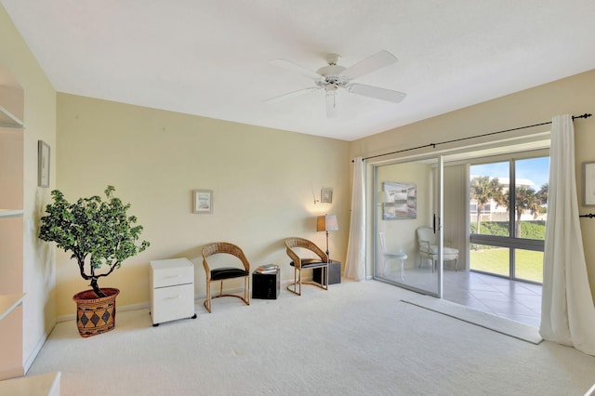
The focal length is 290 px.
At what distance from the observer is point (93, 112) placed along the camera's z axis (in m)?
3.65

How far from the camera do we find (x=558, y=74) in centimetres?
297

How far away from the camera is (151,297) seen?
3.65 m

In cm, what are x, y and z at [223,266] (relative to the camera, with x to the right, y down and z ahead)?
(-114, 106, 452)

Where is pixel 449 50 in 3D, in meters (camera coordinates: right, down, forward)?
(1.30, -1.26, 2.51)

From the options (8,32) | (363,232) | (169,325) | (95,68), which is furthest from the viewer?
(363,232)

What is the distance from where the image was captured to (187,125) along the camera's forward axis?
4.26 m

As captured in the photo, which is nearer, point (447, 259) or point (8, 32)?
point (8, 32)

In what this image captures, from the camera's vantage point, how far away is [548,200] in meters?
3.09

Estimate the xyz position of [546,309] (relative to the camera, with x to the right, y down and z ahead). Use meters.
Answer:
(2.58, 1.15, 3.04)

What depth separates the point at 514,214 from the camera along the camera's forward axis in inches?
210

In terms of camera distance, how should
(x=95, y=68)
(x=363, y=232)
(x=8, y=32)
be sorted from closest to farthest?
(x=8, y=32) < (x=95, y=68) < (x=363, y=232)

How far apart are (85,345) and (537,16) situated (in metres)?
4.73

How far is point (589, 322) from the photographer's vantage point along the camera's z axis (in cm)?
278

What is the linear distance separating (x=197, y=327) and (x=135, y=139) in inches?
99.8

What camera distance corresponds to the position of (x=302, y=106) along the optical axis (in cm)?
388

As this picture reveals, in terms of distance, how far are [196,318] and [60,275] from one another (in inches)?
66.3

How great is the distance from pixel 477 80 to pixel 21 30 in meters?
4.11

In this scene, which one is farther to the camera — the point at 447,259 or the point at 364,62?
the point at 447,259

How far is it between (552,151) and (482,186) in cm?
295

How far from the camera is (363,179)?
552 cm

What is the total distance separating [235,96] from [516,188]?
5.20m
